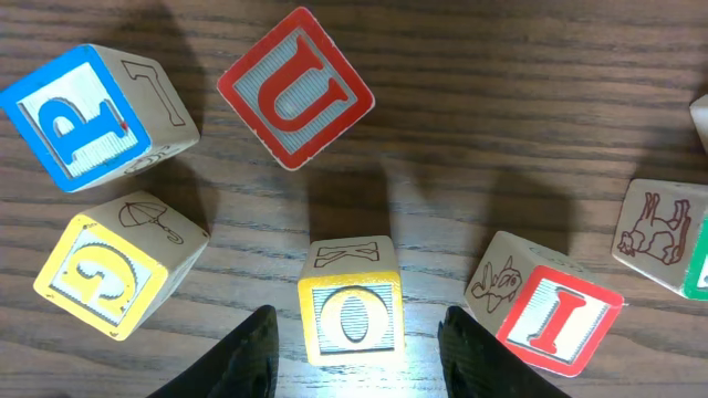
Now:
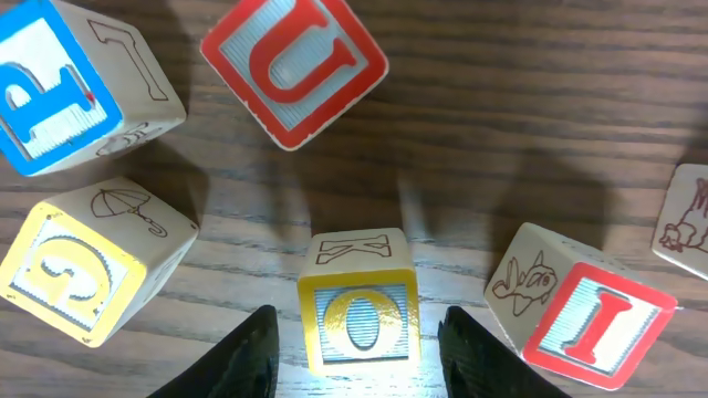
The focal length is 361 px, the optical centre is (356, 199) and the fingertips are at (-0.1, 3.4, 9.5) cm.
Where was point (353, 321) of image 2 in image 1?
[346, 317]
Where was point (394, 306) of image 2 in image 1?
[381, 304]
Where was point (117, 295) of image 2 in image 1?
[142, 295]
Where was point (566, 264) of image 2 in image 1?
[529, 267]
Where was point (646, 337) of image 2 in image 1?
[598, 330]
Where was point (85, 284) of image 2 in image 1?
[114, 285]
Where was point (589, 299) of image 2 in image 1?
[549, 297]
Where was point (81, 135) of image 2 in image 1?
[115, 158]
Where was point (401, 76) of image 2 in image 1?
[388, 104]
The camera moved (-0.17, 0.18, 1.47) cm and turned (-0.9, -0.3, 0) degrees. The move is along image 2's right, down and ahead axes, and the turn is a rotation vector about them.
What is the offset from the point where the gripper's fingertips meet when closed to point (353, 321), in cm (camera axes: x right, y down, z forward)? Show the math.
In image 1: (346, 317)
Lens distortion: small, but the point shifts too little to triangulate reliably
Depth by eye: about 9.1 cm
Right of the camera = (x - centre x) * depth / focal length = (353 - 356) * 9.1 / 361 = -0.1 cm
Down from the camera = (y - centre y) * depth / focal length = (321 - 199) * 9.1 / 361 = 3.1 cm
Offset = (right, down, depth) - fingertips = (-0.1, 3.1, 9.1) - (-0.1, 3.4, 9.5) = (0.0, -0.3, -0.4) cm
Would closing now pinch that exact spot? yes
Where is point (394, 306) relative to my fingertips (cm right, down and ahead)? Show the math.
In image 1: (381, 304)
Lens distortion: small
With the camera's turn undone = (381, 304) rotated by (0.9, 0.3, 0) degrees = (383, 298)
Parallax in x = 383 - 394 = -11 px
Pixels from centre = 383 - 356 = 27 px
Depth = (focal length * move right - pixels from centre * move ahead) / parallax = (361 * (-0.17) - 27 * 1.47) / (-11) = (-61.37 - 39.69) / (-11) = -101.06 / (-11) = 9.2 cm
Right of the camera = (x - centre x) * depth / focal length = (394 - 356) * 9.2 / 361 = 1.0 cm
Down from the camera = (y - centre y) * depth / focal length = (306 - 199) * 9.2 / 361 = 2.7 cm
Offset = (right, down, depth) - fingertips = (1.0, 2.7, 9.2) - (-0.1, 3.4, 9.5) = (1.1, -0.7, -0.3) cm
Would closing now pinch that exact spot? yes
